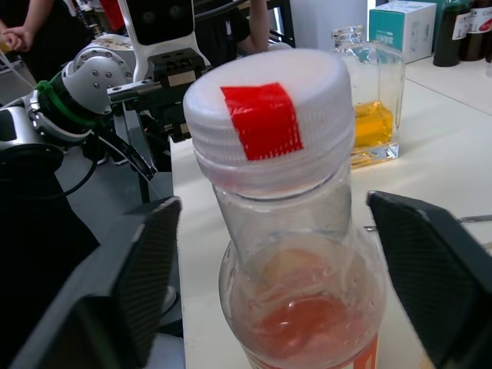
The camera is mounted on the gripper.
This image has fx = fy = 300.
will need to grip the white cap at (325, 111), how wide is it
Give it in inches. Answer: ~1.4 in
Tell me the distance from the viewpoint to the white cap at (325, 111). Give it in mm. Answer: ~58 mm
